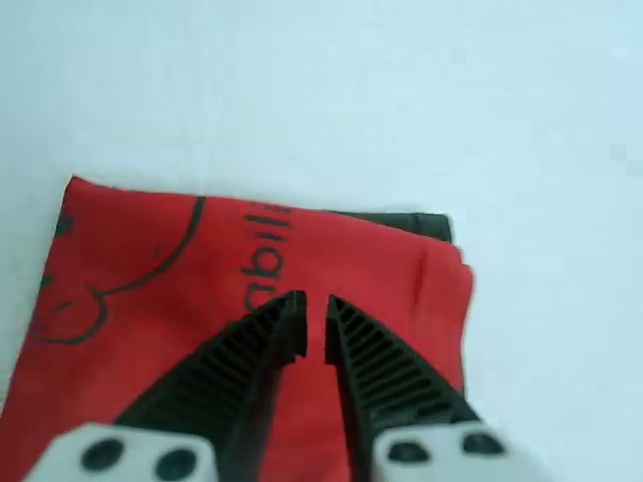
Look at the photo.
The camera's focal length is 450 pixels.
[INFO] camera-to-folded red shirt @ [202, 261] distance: 18.7 centimetres.
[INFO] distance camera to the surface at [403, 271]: 20.4 centimetres.
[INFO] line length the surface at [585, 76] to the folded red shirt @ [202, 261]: 24.9 centimetres.
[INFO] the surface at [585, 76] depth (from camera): 27.5 centimetres.
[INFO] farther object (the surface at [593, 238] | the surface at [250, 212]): The surface at [593, 238].
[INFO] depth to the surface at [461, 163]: 24.7 centimetres.
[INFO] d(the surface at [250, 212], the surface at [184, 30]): 11.2 centimetres.
